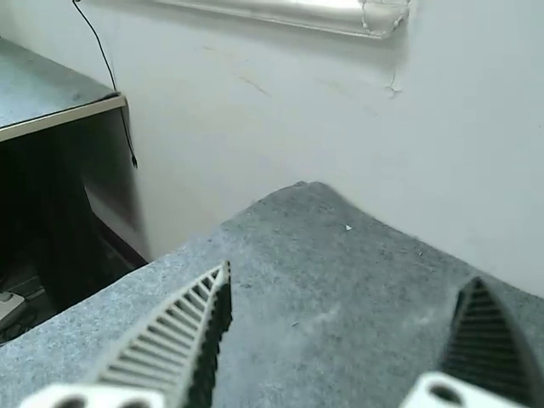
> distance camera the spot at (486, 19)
The spot at (486, 19) sits about 39.6 centimetres away.
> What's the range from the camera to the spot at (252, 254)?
It's 45.6 centimetres away.
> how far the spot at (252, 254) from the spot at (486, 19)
That's roughly 35.4 centimetres.
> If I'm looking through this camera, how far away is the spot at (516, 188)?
Around 44.6 centimetres.
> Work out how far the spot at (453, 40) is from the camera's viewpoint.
42.9 centimetres from the camera.
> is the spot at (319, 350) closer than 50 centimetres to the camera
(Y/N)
Y
